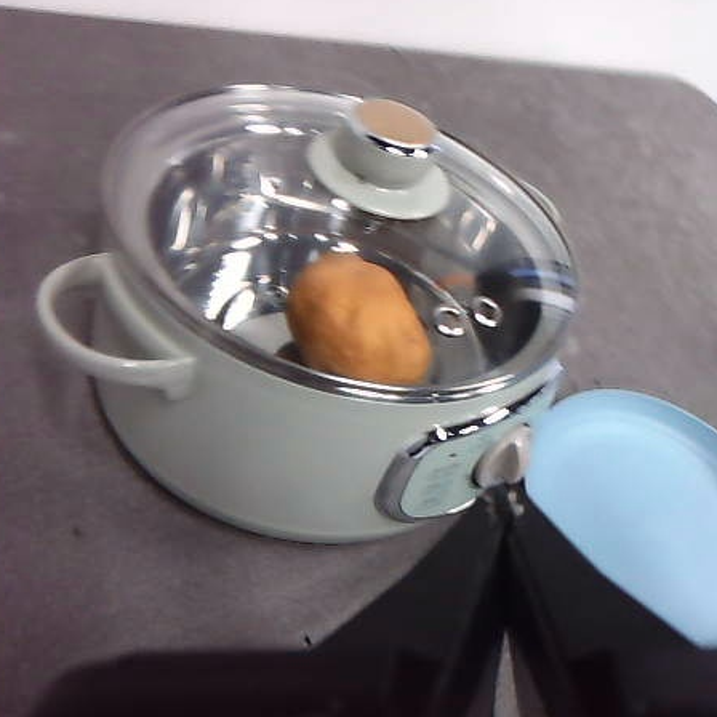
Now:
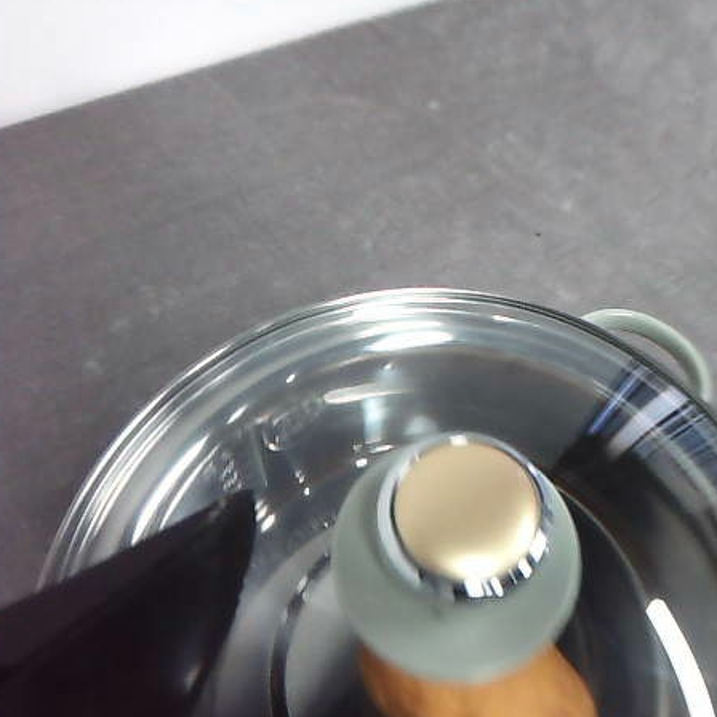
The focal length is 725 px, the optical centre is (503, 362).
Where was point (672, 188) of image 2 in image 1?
[584, 204]
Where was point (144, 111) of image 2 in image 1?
[211, 40]
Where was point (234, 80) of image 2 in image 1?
[282, 45]
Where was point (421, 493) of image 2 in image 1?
[370, 113]
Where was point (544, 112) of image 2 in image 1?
[505, 136]
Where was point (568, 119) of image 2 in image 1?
[522, 145]
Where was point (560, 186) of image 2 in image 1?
hidden
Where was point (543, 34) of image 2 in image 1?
[519, 96]
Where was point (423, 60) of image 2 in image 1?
[425, 80]
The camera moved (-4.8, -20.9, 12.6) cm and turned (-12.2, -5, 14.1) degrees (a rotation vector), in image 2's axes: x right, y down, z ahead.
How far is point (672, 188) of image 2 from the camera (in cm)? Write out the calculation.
Match in image 1: (584, 204)
Lens distortion: small
Corrected for the turn = (584, 204) rotated by (12.2, 5, -14.1) degrees = (592, 5)
Disparity in y = 5 − 188 = -183 px
Pixels from centre = 5 − 362 = -357 px
Depth = (focal length × move down − pixels from centre × move ahead) / disparity = (725 × (-20.9) − (-357) × 12.6) / (-183) = (-15152.5 − (-4498.2)) / (-183) = -10654.3 / (-183) = 58.2 cm
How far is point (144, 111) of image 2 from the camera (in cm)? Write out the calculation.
Match in image 1: (211, 40)
Lens distortion: small
Corrected for the turn = (211, 40) rotated by (12.2, 5, -14.1) degrees = (160, -64)
Disparity in y = -64 − 111 = -175 px
Pixels from centre = -64 − 362 = -426 px
Depth = (focal length × move down − pixels from centre × move ahead) / disparity = (725 × (-20.9) − (-426) × 12.6) / (-175) = (-15152.5 − (-5367.6)) / (-175) = -9784.9 / (-175) = 55.9 cm
